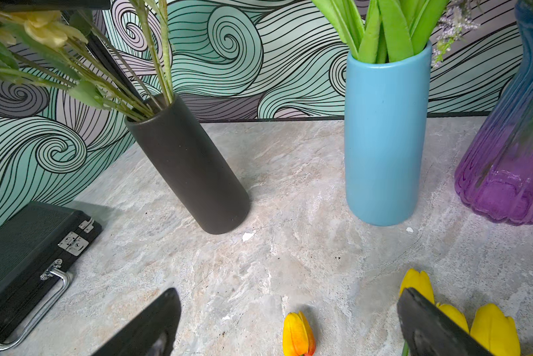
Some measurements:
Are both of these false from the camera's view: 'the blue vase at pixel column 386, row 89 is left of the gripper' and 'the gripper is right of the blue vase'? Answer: Yes
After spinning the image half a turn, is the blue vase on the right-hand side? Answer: No
